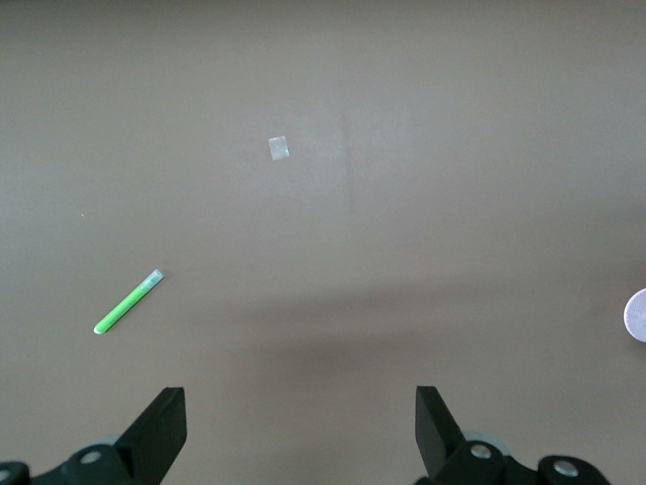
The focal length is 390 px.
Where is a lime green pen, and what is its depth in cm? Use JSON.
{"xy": [137, 293], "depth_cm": 56.8}
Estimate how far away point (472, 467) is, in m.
0.098
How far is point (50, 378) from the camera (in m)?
0.592
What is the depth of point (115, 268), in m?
0.573
